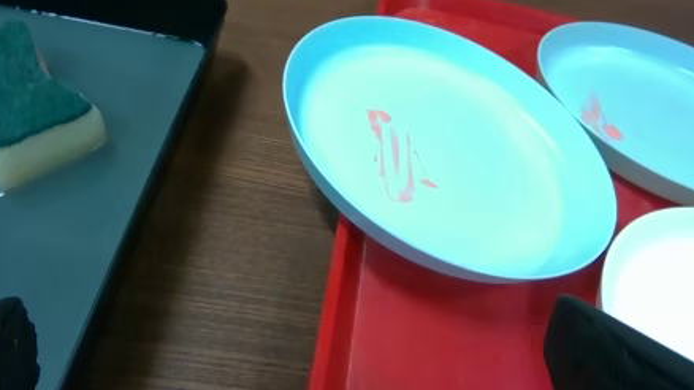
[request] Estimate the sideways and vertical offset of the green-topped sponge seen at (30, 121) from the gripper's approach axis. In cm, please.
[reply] Move the gripper 11.7 centimetres left and 2.1 centimetres down.
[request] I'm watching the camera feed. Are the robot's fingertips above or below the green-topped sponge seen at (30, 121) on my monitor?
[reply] In the frame, the robot's fingertips are below the green-topped sponge seen at (30, 121).
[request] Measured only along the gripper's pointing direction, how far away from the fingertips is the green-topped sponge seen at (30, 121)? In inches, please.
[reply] I'd say 5.6 inches.
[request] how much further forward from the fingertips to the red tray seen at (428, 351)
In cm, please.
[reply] 8.1 centimetres.
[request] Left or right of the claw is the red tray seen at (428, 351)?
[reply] It's right for the red tray seen at (428, 351).
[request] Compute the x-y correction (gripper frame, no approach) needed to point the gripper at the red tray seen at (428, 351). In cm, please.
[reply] The sideways and vertical offset from the gripper's axis to the red tray seen at (428, 351) is 5.7 centimetres right and 9.7 centimetres down.
